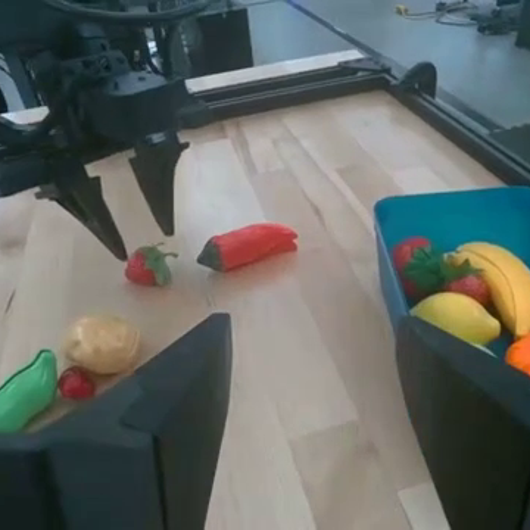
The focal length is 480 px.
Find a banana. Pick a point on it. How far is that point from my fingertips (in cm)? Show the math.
Where the fingertips would meet: pixel (319, 342), depth ~ 10.9 cm
Banana: pixel (498, 283), depth ~ 33.2 cm
Ahead = object depth - fingertip depth = 33.2 - 10.9 = 22.3 cm
Right of the fingertips ~ 14.8 cm
Down from the fingertips ~ -0.3 cm
Distance = sqrt(ahead**2 + right**2 + down**2) = sqrt(22.3**2 + 14.8**2 + (-0.3)**2) = 26.8 cm
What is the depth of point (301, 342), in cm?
34.7
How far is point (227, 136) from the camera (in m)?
0.627
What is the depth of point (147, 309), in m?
0.388
